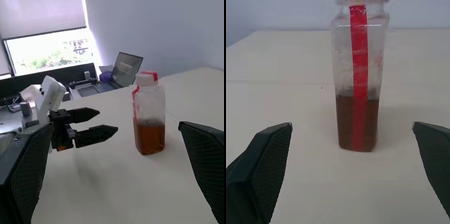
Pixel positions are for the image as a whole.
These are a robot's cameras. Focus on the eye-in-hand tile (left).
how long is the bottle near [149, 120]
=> 159 mm.
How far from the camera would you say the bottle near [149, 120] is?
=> 347 mm.
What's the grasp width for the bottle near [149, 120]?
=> 57 mm.
